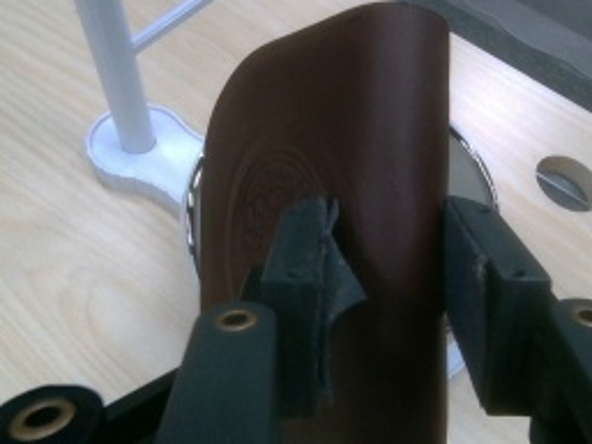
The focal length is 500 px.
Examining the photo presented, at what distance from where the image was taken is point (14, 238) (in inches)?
11.17

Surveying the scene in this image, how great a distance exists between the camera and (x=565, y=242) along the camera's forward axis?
0.311 m

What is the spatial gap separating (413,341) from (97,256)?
228 millimetres

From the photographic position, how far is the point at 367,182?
0.096 meters

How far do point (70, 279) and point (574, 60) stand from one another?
1.683 meters

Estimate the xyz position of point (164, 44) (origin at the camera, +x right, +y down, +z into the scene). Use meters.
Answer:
(-0.096, -0.131, 0.374)

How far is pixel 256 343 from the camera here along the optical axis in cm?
6.6

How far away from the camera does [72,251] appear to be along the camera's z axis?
28.1 cm

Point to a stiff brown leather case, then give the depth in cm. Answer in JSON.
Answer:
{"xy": [337, 180], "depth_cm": 10.5}

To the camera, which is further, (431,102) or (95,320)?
(95,320)

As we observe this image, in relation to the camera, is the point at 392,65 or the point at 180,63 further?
the point at 180,63

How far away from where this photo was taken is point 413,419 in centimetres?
9.4

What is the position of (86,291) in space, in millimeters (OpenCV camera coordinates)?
(-107, 35, 270)

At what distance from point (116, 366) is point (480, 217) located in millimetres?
211

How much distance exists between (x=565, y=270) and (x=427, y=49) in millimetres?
256

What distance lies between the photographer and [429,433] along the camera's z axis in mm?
96

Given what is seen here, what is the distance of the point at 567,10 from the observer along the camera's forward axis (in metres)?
1.647

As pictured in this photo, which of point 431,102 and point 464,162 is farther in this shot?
point 464,162
